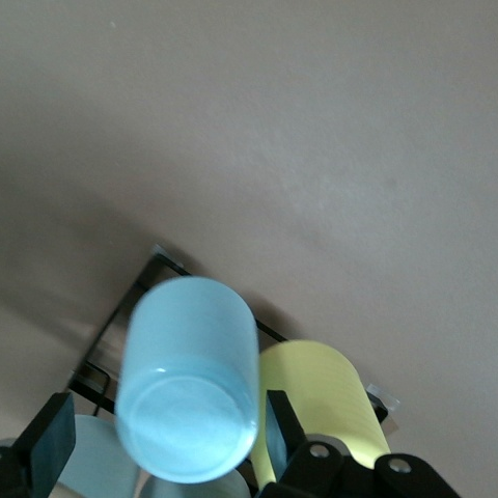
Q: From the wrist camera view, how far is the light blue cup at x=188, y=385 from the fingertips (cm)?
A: 1.1 centimeters
